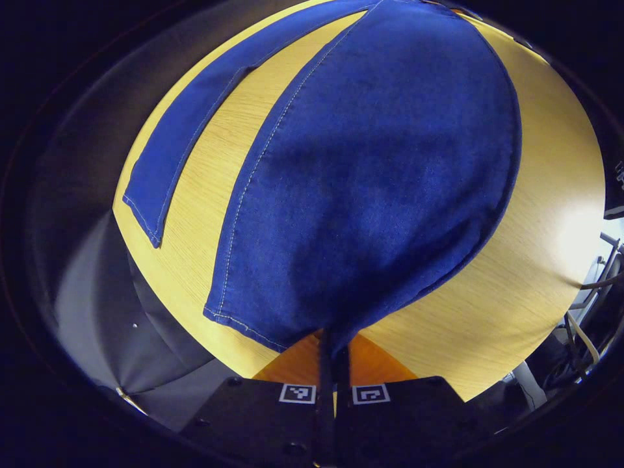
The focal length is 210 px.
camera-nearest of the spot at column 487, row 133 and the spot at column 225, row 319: the spot at column 487, row 133
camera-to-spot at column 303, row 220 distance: 152 mm
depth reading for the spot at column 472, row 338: 105 mm
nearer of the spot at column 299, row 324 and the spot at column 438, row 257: the spot at column 438, row 257
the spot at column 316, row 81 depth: 145 mm
